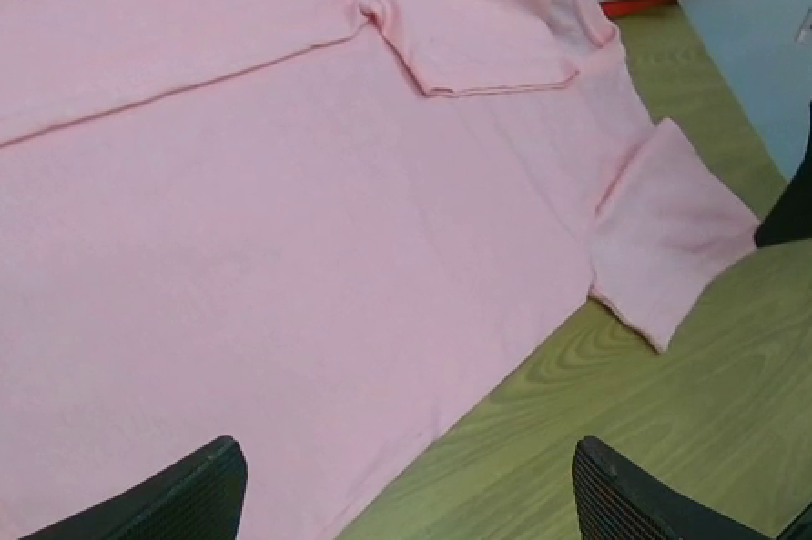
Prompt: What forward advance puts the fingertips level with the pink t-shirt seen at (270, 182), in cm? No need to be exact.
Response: 26 cm from the fingertips.

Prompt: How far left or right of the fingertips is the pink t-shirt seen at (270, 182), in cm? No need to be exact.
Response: For the pink t-shirt seen at (270, 182): 9 cm to the left.

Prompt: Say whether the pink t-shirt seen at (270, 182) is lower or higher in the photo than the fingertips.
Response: In the photo, the pink t-shirt seen at (270, 182) appears higher than the fingertips.

